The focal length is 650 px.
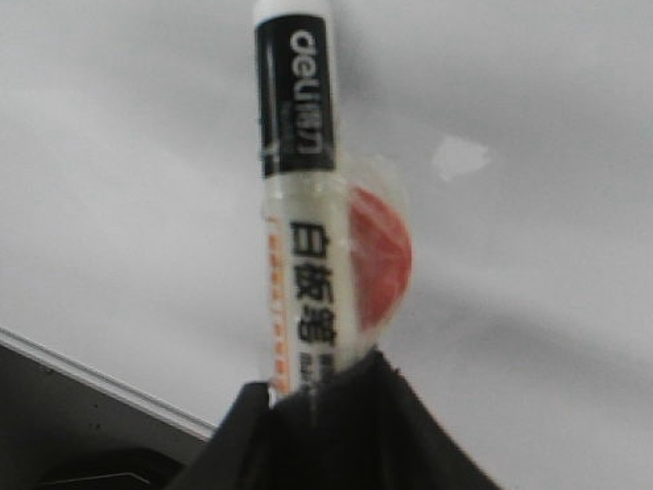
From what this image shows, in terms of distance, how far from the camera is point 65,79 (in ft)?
0.693

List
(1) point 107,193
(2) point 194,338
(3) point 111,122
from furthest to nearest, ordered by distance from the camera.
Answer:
(2) point 194,338
(1) point 107,193
(3) point 111,122

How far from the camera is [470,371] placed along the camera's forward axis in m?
0.230

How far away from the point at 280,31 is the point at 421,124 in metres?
0.061

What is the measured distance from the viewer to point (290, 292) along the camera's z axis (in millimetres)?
114

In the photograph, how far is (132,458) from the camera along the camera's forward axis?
101.8 centimetres

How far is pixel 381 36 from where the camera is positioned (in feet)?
0.514

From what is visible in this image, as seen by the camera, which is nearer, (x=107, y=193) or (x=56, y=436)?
(x=107, y=193)

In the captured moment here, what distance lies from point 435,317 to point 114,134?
0.125m

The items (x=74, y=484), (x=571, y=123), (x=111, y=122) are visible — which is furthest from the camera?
(x=74, y=484)

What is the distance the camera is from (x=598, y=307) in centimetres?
18.7

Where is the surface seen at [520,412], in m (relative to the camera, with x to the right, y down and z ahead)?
(0.069, 0.060, 0.234)

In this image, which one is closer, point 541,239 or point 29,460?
point 541,239

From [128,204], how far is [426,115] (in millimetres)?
125

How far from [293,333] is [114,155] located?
0.141 meters

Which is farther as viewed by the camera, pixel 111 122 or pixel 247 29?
pixel 111 122

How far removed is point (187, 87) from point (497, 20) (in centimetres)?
9.3

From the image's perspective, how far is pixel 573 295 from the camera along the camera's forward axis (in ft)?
0.616

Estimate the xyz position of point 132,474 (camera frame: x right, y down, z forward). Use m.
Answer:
(-0.287, 0.339, 0.958)

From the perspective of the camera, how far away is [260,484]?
0.083 meters

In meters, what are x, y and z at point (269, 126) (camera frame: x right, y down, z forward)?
(-0.010, -0.022, 0.119)

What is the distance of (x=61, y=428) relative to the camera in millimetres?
1078

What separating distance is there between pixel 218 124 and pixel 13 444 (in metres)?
1.070
